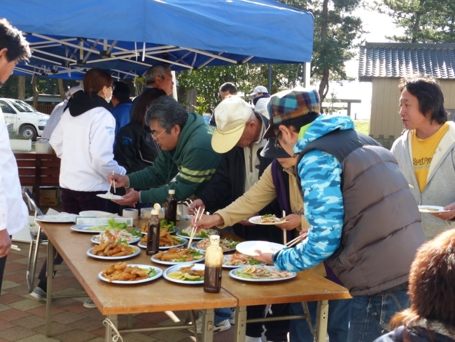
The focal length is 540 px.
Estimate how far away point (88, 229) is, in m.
3.342
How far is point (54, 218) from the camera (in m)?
3.689
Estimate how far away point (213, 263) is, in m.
2.180
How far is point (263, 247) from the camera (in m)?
2.524
